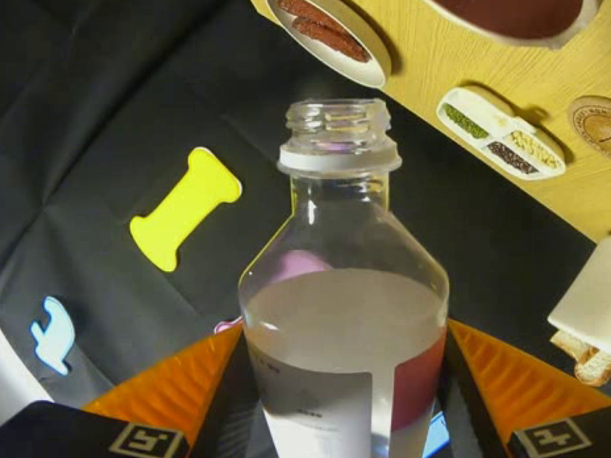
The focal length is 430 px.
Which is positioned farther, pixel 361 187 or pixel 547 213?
pixel 547 213

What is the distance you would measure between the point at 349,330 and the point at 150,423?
6.0 cm

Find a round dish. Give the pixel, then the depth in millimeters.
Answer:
[327,34], 539 millimeters

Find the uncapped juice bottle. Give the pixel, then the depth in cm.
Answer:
[345, 320], 11.1 cm

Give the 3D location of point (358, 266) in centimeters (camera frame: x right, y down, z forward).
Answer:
(1.4, 1.2, 11.5)

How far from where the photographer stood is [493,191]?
27.53 inches

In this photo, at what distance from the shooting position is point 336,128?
0.371ft

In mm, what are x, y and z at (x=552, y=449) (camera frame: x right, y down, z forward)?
(49, 58, 70)

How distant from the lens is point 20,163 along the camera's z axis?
0.960 meters

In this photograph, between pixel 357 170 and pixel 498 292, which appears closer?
pixel 357 170

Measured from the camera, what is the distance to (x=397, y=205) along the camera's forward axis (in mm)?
760

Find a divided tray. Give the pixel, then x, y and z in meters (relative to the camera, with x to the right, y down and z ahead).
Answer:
(499,132), at (0.216, -0.118, 0.433)

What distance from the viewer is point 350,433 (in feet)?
0.392

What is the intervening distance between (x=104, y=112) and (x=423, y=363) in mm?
1110

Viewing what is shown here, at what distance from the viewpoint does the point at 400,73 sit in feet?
1.876

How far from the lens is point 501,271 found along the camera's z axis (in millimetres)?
691

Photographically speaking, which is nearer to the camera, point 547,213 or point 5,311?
point 547,213

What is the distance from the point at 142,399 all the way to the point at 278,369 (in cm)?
4.1

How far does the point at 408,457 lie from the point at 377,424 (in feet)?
0.122

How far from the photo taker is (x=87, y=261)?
102.2 centimetres
